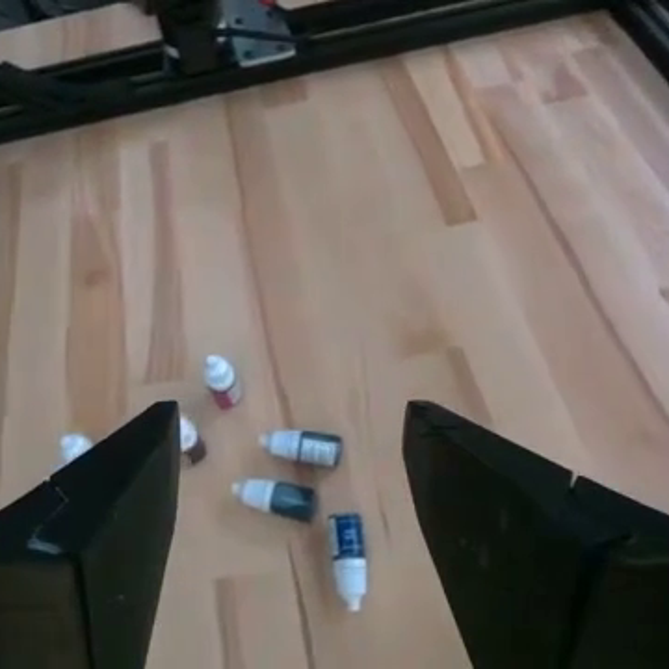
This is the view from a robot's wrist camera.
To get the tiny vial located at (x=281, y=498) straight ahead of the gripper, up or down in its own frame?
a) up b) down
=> b)
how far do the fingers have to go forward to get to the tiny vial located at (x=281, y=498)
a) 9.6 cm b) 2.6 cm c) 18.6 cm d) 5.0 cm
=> c)
